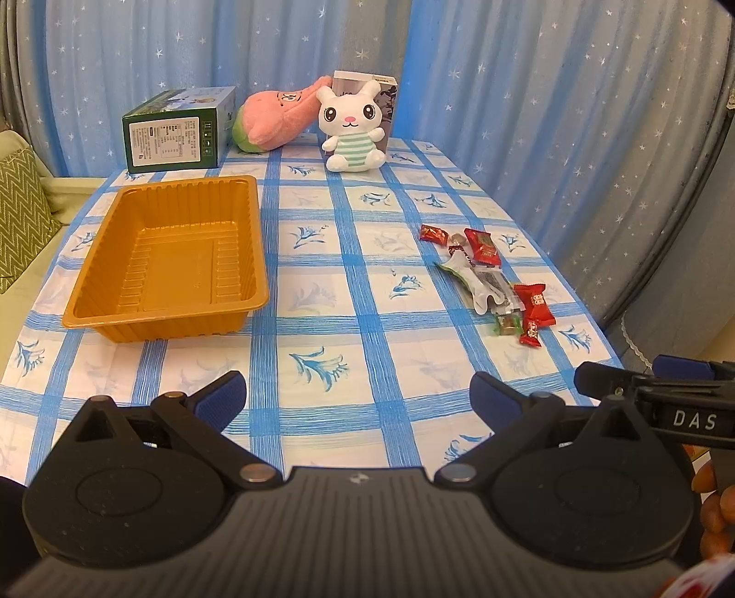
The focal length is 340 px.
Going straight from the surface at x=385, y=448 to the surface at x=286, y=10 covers 995 mm.
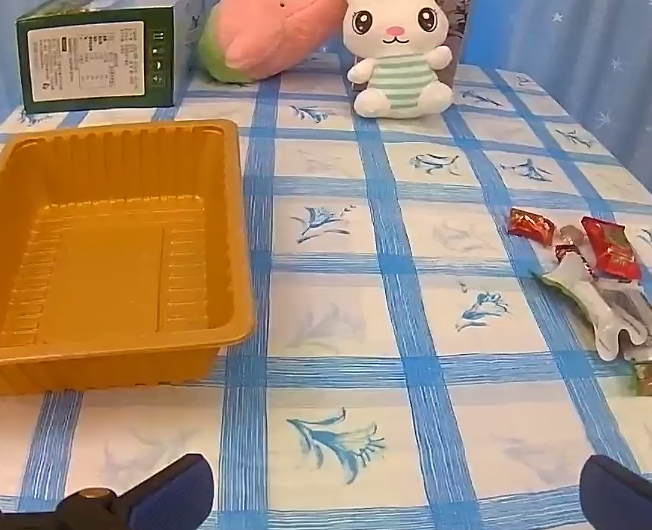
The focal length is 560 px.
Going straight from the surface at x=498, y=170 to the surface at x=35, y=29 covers 572 mm.
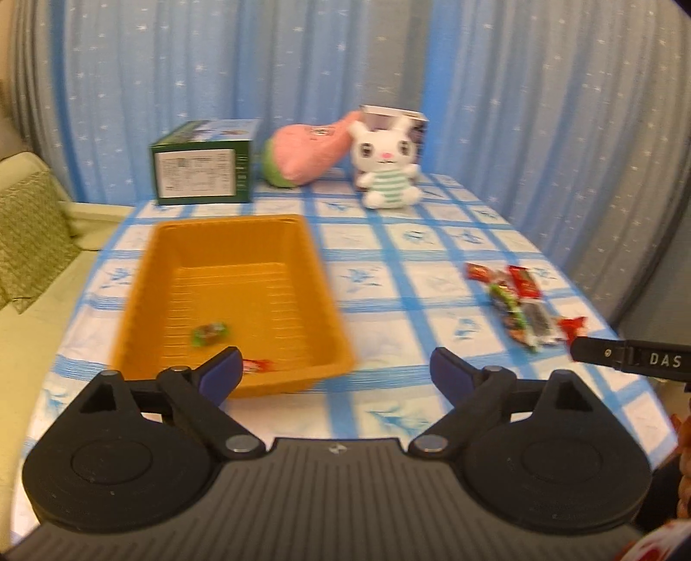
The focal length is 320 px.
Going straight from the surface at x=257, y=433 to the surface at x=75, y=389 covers 209 mm.
